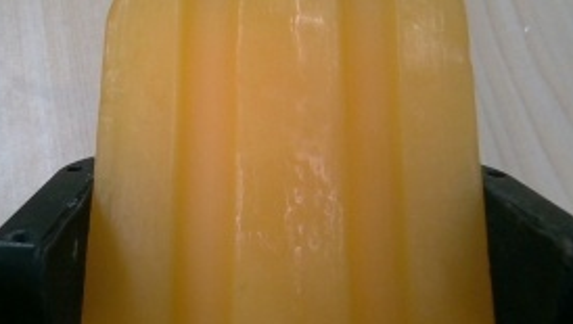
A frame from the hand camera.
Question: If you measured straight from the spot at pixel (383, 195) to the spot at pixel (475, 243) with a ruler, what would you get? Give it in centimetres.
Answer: 1.7 centimetres.

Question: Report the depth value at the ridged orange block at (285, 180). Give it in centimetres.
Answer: 7.6 centimetres.

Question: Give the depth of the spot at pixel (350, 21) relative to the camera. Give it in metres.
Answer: 0.083 metres.

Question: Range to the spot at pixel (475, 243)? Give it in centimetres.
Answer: 8.1 centimetres.

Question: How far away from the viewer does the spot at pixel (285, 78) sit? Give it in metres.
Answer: 0.079 metres.

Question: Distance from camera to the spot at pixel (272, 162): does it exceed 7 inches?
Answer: Nope.

